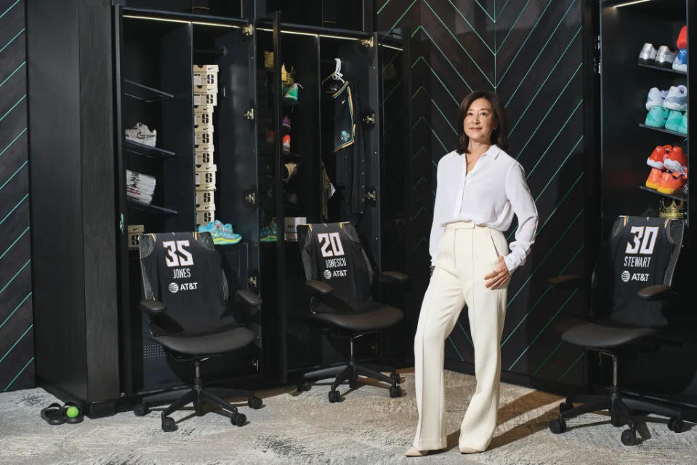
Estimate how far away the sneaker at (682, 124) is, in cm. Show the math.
Edge pixels: (684, 112), (684, 135)
Physical span across the line of sight: about 12.8 cm
Span in pixels = 135 - 112 = 23 px
Focal length: about 820 px
Distance = focal length * physical span / span in pixels = 820 * 12.8 / 23 = 456.3 cm
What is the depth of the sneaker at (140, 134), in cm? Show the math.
Edge pixels: (125, 130), (156, 140)
Physical span across the line of sight: about 20.1 cm
Span in pixels = sqrt((156 - 125)^2 + (140 - 130)^2) = 33 px
Distance = focal length * physical span / span in pixels = 820 * 20.1 / 33 = 499.5 cm
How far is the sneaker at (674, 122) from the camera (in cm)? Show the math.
Edge pixels: (676, 110), (671, 131)
Physical span across the line of sight: about 12.0 cm
Span in pixels = sqrt((676 - 671)^2 + (131 - 110)^2) = 22 px
Distance = focal length * physical span / span in pixels = 820 * 12.0 / 22 = 447.3 cm
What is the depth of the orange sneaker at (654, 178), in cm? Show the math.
Edge pixels: (657, 168), (650, 188)
Physical span across the line of sight: about 12.2 cm
Span in pixels = sqrt((657 - 650)^2 + (188 - 168)^2) = 21 px
Distance = focal length * physical span / span in pixels = 820 * 12.2 / 21 = 476.4 cm
